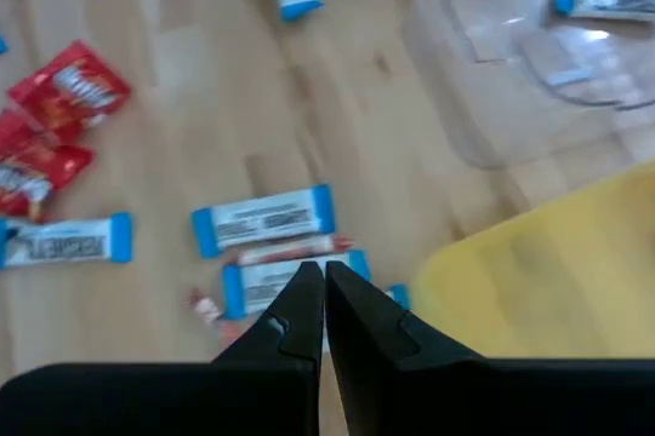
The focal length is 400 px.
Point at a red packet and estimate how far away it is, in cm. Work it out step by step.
Pixel: (73, 92)
Edges: (34, 121), (108, 67)
Size in the image = √((108 - 34)² + (121 - 67)²) = 92 px
Real size ≈ 6.8 cm
Distance from the camera = focal length × real size / size in the image = 400 × 6.8 / 92 = 29.6 cm
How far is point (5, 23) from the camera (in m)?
0.322
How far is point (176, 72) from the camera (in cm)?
31.0
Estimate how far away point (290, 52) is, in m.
0.315
